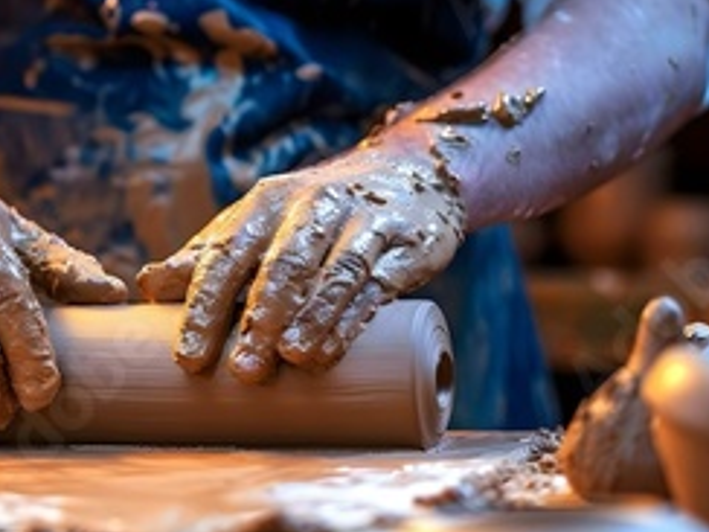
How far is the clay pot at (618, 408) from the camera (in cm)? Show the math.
Edge pixels: (652, 298), (624, 493)
True size ≈ 10.0 cm
Size in the image = √((652 - 624)² + (493 - 298)²) = 197 px
Focal length ≈ 1830 px
Depth = focal length · true size / size in the image = 1830 · 10.0 / 197 = 92.9 cm
